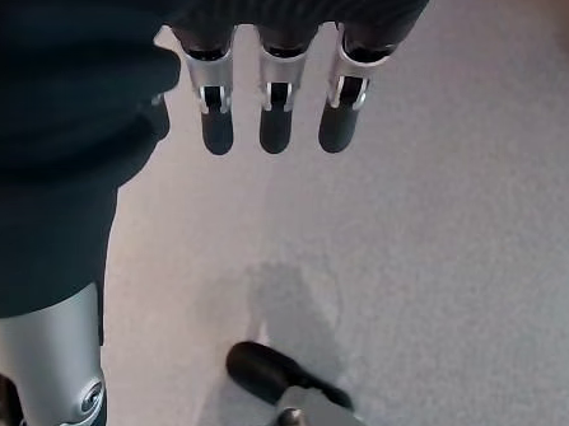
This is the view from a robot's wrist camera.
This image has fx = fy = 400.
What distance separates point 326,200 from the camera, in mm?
692 mm
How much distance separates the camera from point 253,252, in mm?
663 mm
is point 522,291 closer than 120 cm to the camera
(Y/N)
Y
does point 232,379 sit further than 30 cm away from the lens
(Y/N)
Y
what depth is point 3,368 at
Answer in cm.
8.2 cm
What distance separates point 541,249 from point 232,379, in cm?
51.3 cm
